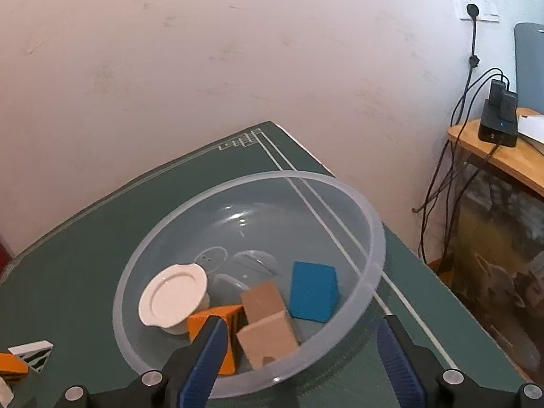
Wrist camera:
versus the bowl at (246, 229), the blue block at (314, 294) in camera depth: closer
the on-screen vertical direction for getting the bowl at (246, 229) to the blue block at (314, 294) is down
